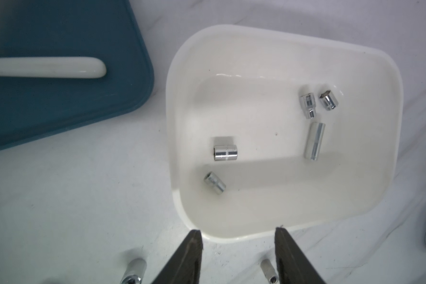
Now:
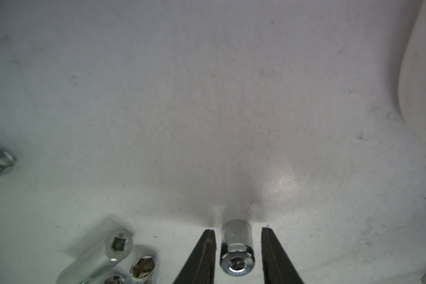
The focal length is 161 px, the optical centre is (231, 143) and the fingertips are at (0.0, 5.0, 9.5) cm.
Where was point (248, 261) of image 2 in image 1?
[136, 280]
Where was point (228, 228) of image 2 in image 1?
[129, 265]
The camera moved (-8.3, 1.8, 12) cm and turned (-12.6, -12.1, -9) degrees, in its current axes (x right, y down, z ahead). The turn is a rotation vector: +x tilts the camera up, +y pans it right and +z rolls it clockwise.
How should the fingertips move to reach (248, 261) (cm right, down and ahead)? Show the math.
In image 1: (136, 280)
Lens distortion: small
Corrected for the turn = (136, 280) rotated by (12.6, 12.1, 9) degrees = (173, 209)
Disparity in x = 173 - 248 = -75 px
Pixels from centre = 173 - 231 = -58 px
Depth = (focal length * move right - pixels from centre * move ahead) / disparity = (161 * (-8.3) - (-58) * 12) / (-75) = (-1336.3 - (-696)) / (-75) = -640.3 / (-75) = 8.5 cm
Right of the camera ~ 0.9 cm
Down from the camera ~ 5.8 cm
Offset = (right, down, depth) - fingertips = (0.9, 5.8, 8.5) - (0.0, 5.0, 9.5) = (0.9, 0.8, -1.0) cm
Would the fingertips close on that exact spot? yes
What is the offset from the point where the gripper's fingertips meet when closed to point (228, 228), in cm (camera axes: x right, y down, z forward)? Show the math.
In image 1: (129, 265)
Lens distortion: small
Corrected for the turn = (129, 265) rotated by (12.6, 12.1, 9) degrees = (168, 197)
Disparity in x = 168 - 228 = -60 px
Pixels from centre = 168 - 231 = -63 px
Depth = (focal length * move right - pixels from centre * move ahead) / disparity = (161 * (-8.3) - (-63) * 12) / (-60) = (-1336.3 - (-756)) / (-60) = -580.3 / (-60) = 9.7 cm
Right of the camera ~ -0.2 cm
Down from the camera ~ 4.8 cm
Offset = (right, down, depth) - fingertips = (-0.2, 4.8, 9.7) - (0.0, 5.0, 9.5) = (-0.2, -0.2, 0.2) cm
Would the fingertips close on that exact spot? yes
